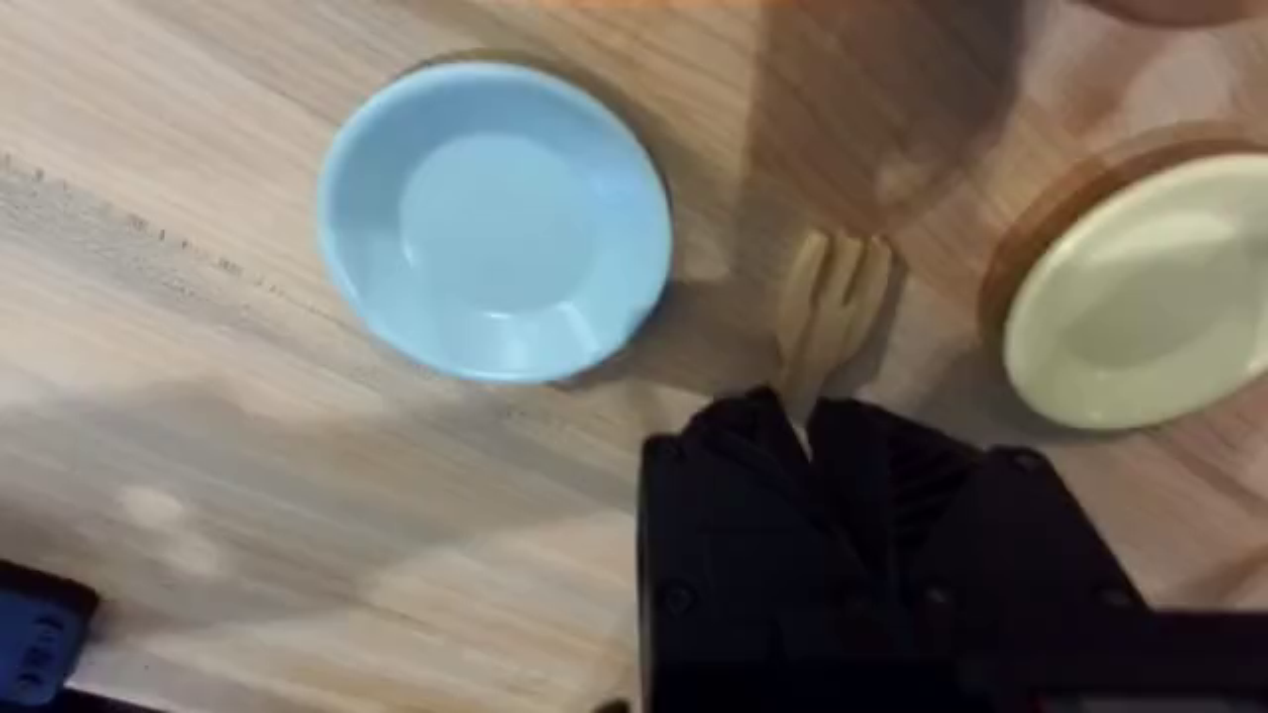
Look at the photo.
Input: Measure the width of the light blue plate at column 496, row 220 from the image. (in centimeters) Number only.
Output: 7.8
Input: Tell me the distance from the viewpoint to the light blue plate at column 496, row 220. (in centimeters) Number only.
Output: 16.9
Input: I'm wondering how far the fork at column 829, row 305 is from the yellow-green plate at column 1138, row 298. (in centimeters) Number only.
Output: 8.1
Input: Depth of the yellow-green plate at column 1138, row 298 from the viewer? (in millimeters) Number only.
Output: 188
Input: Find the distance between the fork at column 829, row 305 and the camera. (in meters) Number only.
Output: 0.187
